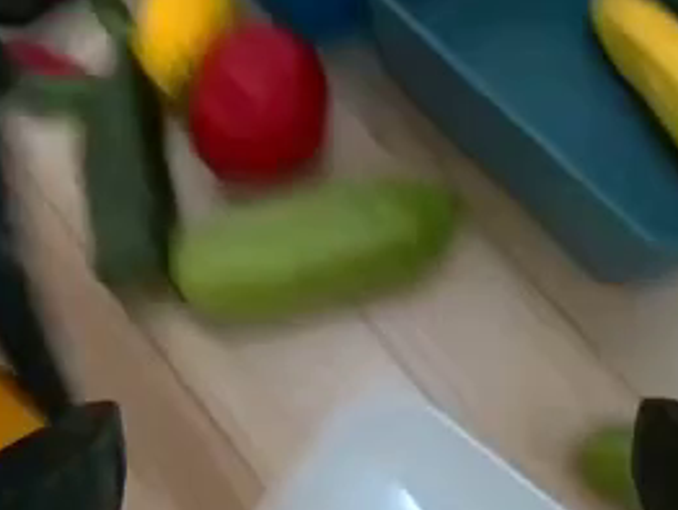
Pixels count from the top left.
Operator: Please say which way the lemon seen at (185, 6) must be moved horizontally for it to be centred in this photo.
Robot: right
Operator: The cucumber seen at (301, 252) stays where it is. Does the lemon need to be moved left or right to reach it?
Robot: right
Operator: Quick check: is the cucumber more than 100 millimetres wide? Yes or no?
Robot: no
